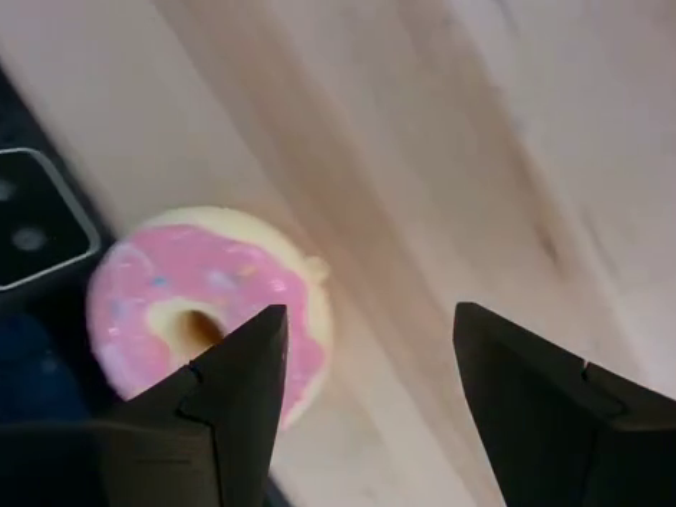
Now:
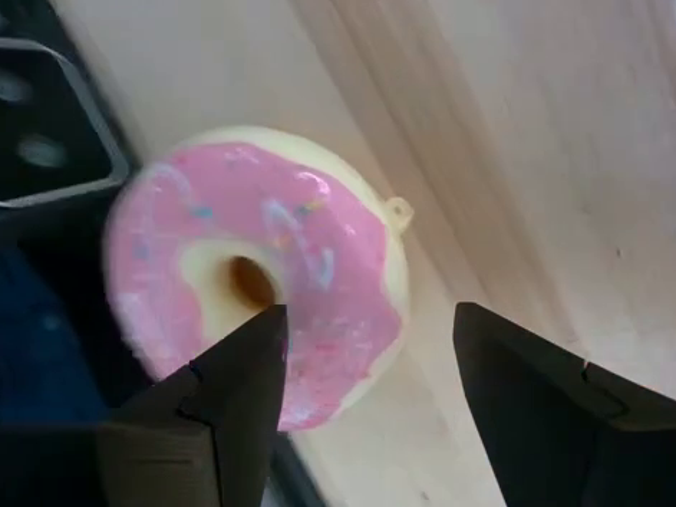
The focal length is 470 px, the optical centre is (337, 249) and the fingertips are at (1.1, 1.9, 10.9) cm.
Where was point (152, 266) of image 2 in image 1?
[125, 323]
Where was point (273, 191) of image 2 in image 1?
[214, 261]
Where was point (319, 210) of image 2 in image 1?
[251, 274]
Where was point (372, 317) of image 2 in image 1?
[300, 355]
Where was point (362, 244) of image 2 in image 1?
[288, 297]
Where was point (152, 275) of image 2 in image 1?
[126, 329]
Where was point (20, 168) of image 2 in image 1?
[16, 256]
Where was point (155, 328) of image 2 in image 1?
[132, 370]
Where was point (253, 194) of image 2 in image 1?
[199, 264]
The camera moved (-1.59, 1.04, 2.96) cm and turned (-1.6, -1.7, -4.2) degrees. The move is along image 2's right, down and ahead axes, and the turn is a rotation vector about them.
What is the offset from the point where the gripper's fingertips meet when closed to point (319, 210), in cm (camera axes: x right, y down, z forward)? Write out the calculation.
Match in image 1: (251, 274)
Lens distortion: small
With the camera's turn undone = (251, 274) rotated by (1.6, 1.7, 4.2) degrees = (264, 255)
Disparity in x = 264 - 319 = -55 px
Pixels from centre = 264 - 337 = -73 px
Depth = (focal length · move right - pixels from centre · move ahead) / disparity = (470 · (-1.59) - (-73) · 2.96) / (-55) = (-747.3 - (-216.08)) / (-55) = -531.22 / (-55) = 9.7 cm
Right of the camera = (x - centre x) · depth / focal length = (319 - 337) · 9.7 / 470 = -0.4 cm
Down from the camera = (y - centre y) · depth / focal length = (210 - 249) · 9.7 / 470 = -0.8 cm
From the fingertips = (right, down, depth) - fingertips = (-0.4, -0.8, 9.7) - (1.1, 1.9, 10.9) = (-1.5, -2.7, -1.2) cm
Would the fingertips close on that exact spot? no
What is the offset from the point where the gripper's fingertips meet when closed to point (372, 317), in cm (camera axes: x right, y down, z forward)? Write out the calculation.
Match in image 1: (300, 355)
Lens distortion: small
With the camera's turn undone = (300, 355) rotated by (1.6, 1.7, 4.2) degrees = (307, 339)
Disparity in x = 307 - 372 = -65 px
Pixels from centre = 307 - 337 = -30 px
Depth = (focal length · move right - pixels from centre · move ahead) / disparity = (470 · (-1.59) - (-30) · 2.96) / (-65) = (-747.3 - (-88.8)) / (-65) = -658.5 / (-65) = 10.1 cm
Right of the camera = (x - centre x) · depth / focal length = (372 - 337) · 10.1 / 470 = 0.8 cm
Down from the camera = (y - centre y) · depth / focal length = (317 - 249) · 10.1 / 470 = 1.5 cm
From the fingertips = (right, down, depth) - fingertips = (0.8, 1.5, 10.1) - (1.1, 1.9, 10.9) = (-0.3, -0.4, -0.8) cm
Would the fingertips close on that exact spot? yes
